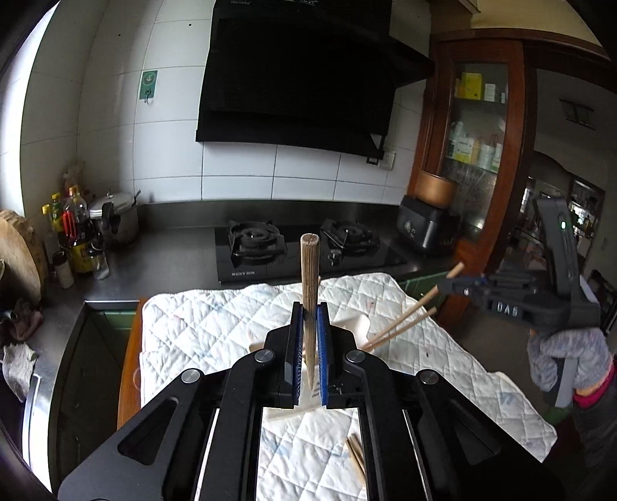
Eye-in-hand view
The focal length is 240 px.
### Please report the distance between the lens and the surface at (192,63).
Approximately 0.67 meters.

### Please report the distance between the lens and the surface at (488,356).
Approximately 1.34 meters.

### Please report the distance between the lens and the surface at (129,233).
Approximately 0.73 meters.

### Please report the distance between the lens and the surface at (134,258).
Approximately 0.68 meters.

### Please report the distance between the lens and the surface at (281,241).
Approximately 0.88 meters.

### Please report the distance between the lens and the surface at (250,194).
Approximately 1.06 meters.

